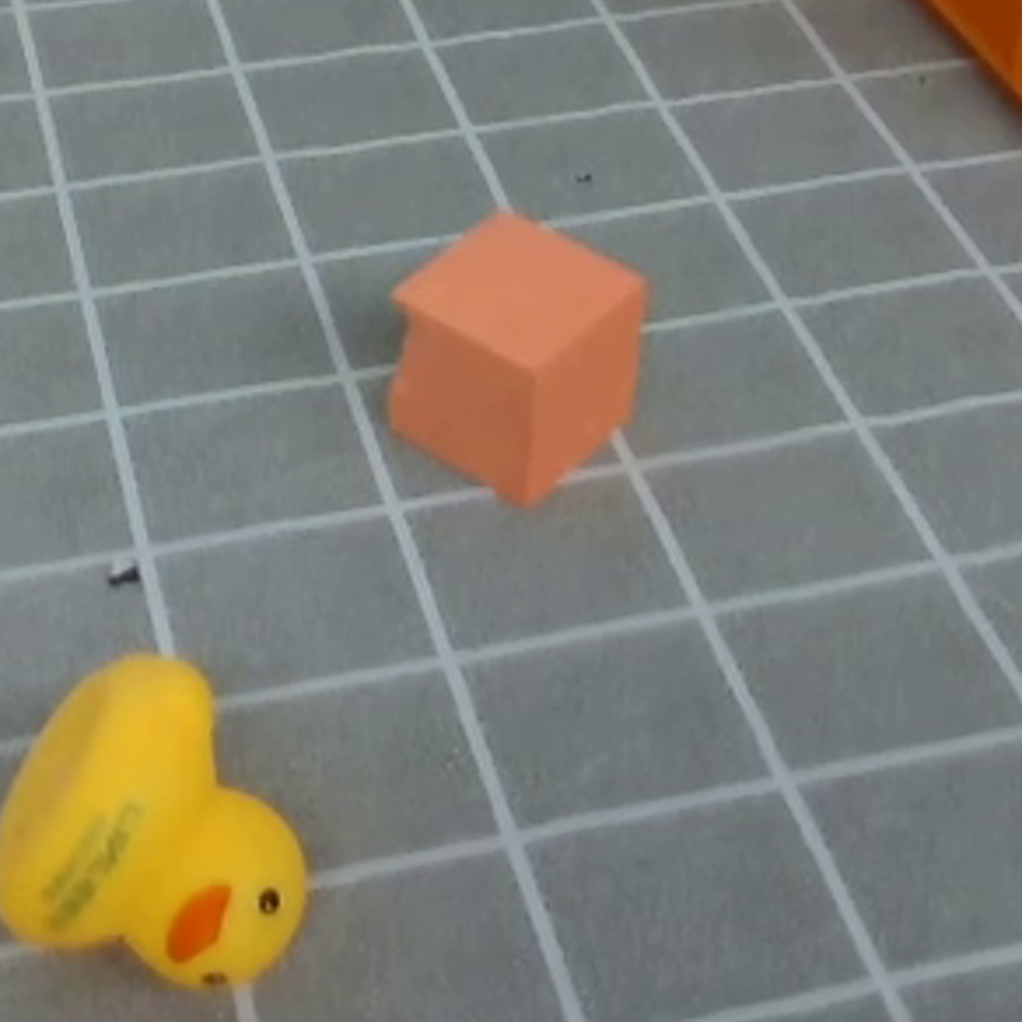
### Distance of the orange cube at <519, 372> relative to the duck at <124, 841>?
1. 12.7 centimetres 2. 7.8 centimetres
1. 12.7 centimetres

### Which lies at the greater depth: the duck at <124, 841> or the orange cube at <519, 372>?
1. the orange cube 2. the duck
1. the orange cube

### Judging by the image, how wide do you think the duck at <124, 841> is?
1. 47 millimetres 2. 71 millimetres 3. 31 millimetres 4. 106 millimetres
1. 47 millimetres

